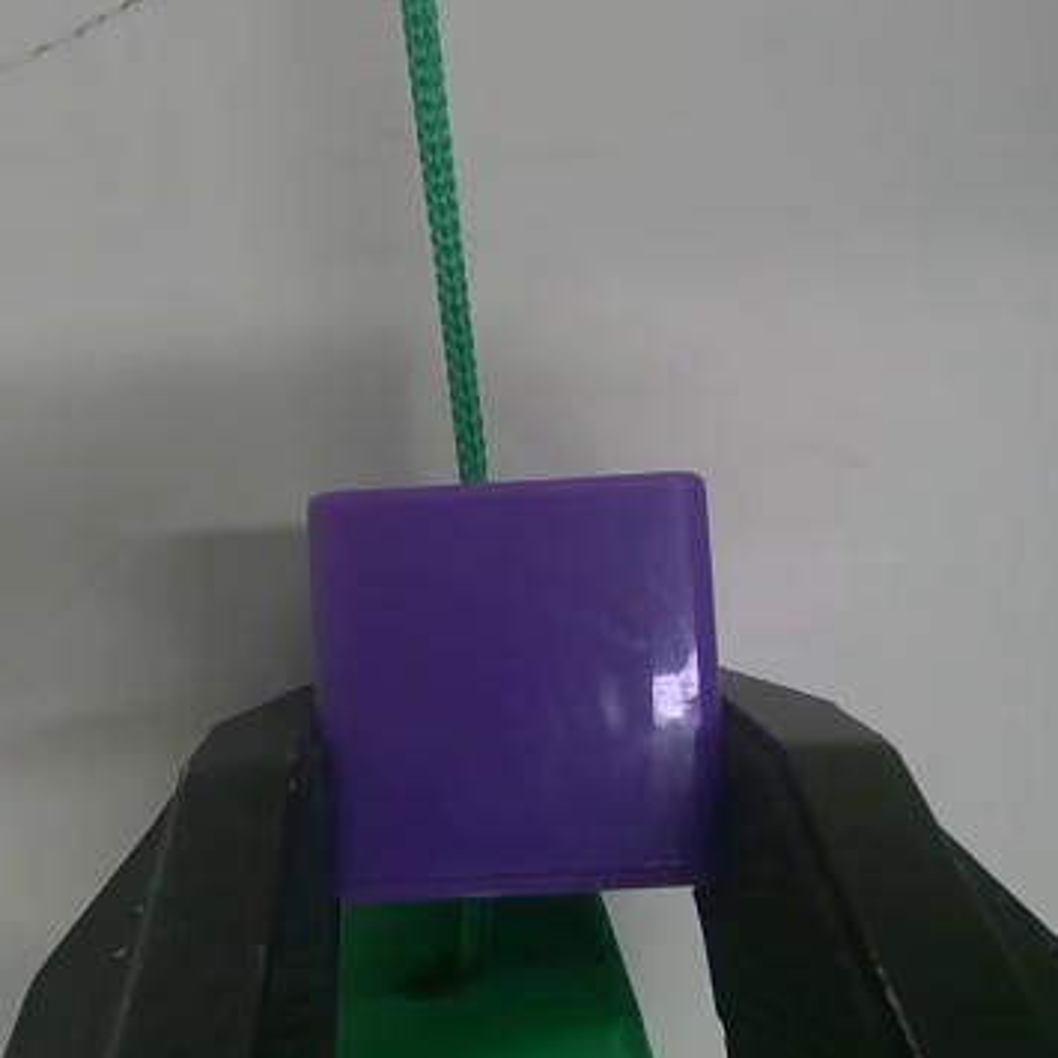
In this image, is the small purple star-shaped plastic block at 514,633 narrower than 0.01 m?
No
